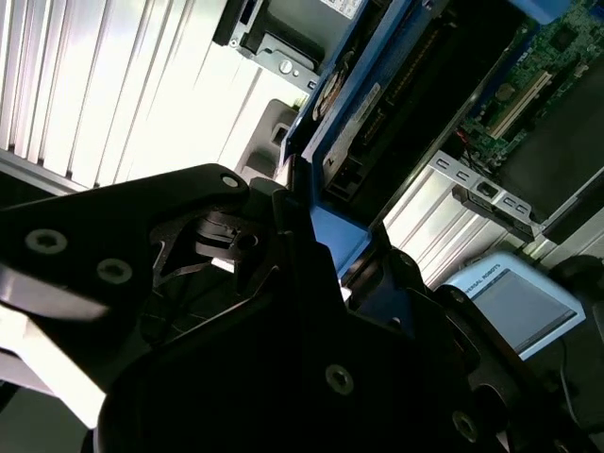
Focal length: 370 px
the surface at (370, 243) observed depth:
13.9 cm
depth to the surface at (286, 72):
28.2 cm
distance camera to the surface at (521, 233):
36.9 cm
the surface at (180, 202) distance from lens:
9.1 cm
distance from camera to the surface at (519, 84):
42.3 cm
